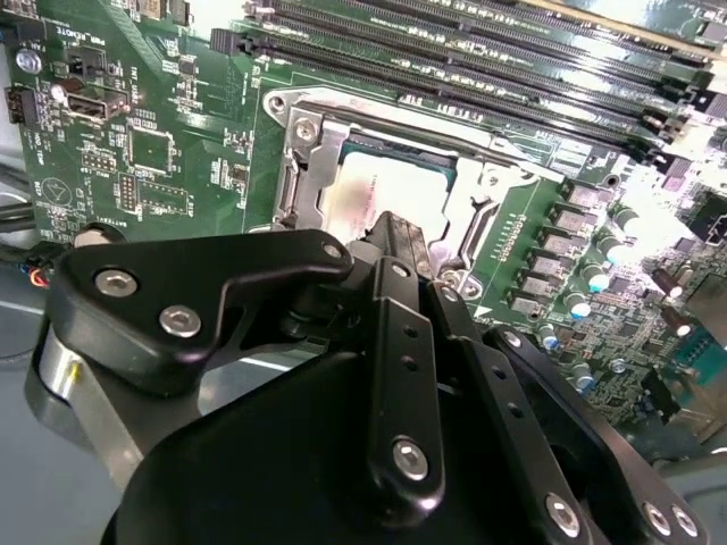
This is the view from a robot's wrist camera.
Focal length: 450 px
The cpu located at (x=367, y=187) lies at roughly 16.7 centimetres from the camera.
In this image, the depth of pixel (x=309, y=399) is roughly 7.6 centimetres.
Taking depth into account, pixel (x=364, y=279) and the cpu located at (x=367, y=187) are 6.0 centimetres apart.
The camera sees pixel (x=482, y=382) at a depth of 8.9 centimetres.
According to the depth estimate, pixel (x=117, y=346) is 6.7 centimetres from the camera.
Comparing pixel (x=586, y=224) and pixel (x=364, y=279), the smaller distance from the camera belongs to pixel (x=364, y=279).
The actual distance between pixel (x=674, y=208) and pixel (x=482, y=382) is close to 13.5 centimetres.
